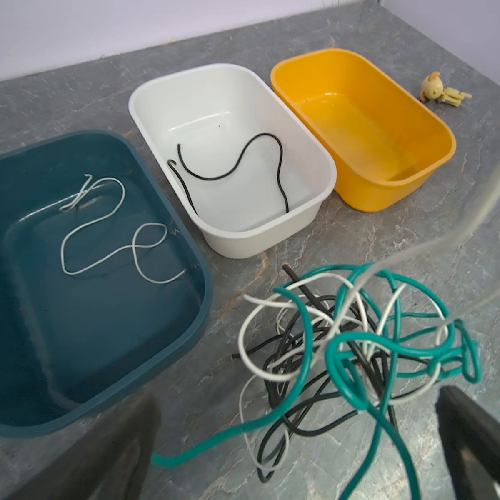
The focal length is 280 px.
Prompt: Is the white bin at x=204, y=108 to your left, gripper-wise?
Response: yes

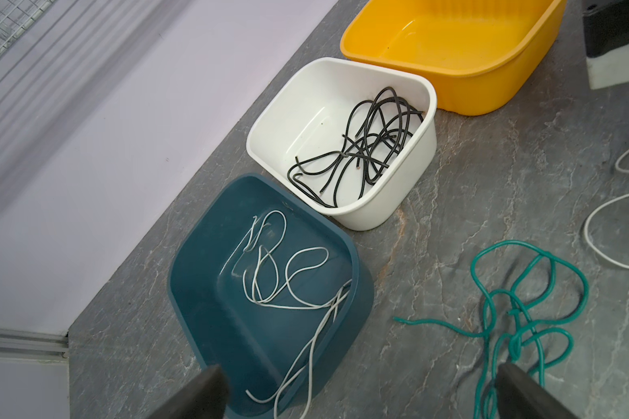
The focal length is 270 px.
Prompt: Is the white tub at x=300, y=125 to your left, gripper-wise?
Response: yes

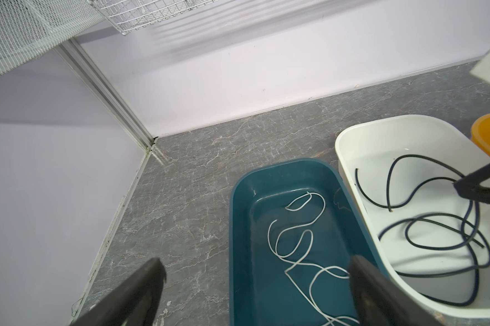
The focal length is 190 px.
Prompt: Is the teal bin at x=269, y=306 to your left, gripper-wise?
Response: no

